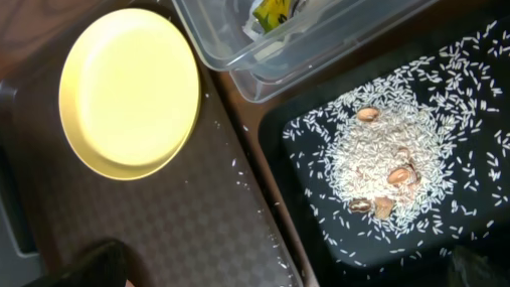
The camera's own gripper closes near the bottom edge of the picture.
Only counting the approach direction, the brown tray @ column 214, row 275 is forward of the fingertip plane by 0.187 m.
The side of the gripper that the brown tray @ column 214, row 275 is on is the left.
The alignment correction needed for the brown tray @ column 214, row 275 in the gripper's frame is 0.072 m to the left and 0.188 m down.
